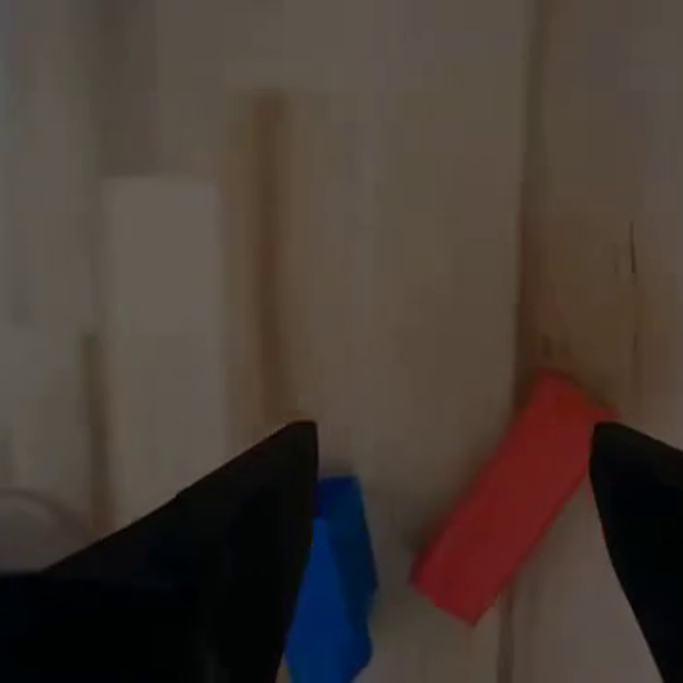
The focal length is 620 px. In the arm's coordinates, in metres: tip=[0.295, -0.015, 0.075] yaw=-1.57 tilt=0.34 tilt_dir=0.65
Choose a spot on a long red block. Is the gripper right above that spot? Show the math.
Long red block: at (532, 475)
Spot straight below the gripper: (496, 390)
Gap right in the image ≈ 0.011 m
Gap up in the image ≈ -0.021 m
Image right, in the arm's axes = (cos(yaw), sin(yaw)) = (cos(-1.57), sin(-1.57)) = (0.001, -1.000)
Image up, in the arm's axes = (-sin(yaw), cos(yaw)) = (1.000, 0.001)
Move = gap right × image right + gap up × image up = 0.011 × (0.001, -1.000) + (-0.021) × (1.000, 0.001) = (-0.021, -0.011) m
Target = tip + move = (0.295, -0.015) + (-0.021, -0.011) = (0.274, -0.026) m
Length of the move = √((-0.021)² + (-0.011)²) = 0.024 m
Lined up (within 0.02 m)? 0.024 ≥ 0.02, so no
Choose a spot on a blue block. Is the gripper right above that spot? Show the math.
Blue block: at (331, 632)
Spot straight below the gripper: (496, 390)
Gap right in the image ≈ -0.044 m
Gap up in the image ≈ -0.067 m
Image right, in the arm's axes = (cos(yaw), sin(yaw)) = (cos(-1.57), sin(-1.57)) = (0.001, -1.000)
Image up, in the arm's axes = (-sin(yaw), cos(yaw)) = (1.000, 0.001)
Move = gap right × image right + gap up × image up = -0.044 × (0.001, -1.000) + (-0.067) × (1.000, 0.001) = (-0.067, 0.044) m
Target = tip + move = (0.295, -0.015) + (-0.067, 0.044) = (0.228, 0.029) m
Length of the move = √((-0.067)² + 0.044²) = 0.080 m
Lined up (within 0.02 m)? 0.080 ≥ 0.02, so no
